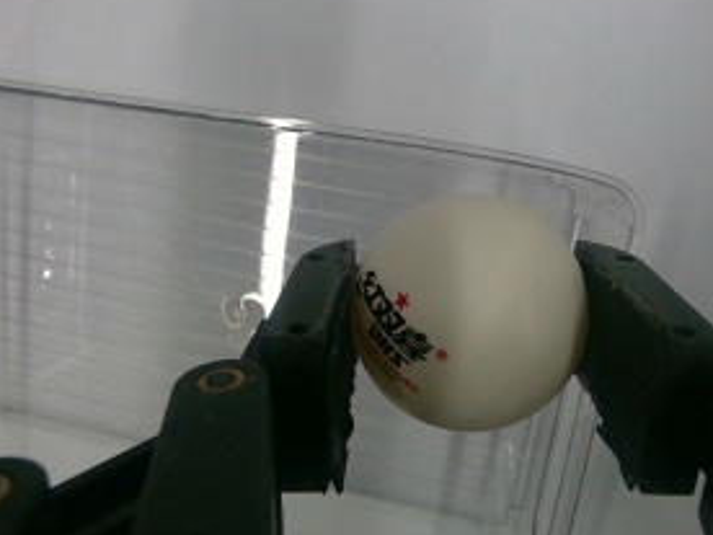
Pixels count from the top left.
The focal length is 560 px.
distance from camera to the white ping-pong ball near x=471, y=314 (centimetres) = 6.8
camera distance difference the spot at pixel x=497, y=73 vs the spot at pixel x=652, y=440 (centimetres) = 13.1
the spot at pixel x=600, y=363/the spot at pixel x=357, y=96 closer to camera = spot at pixel x=600, y=363
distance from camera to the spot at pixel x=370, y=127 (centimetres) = 20.9
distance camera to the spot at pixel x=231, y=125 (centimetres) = 22.2
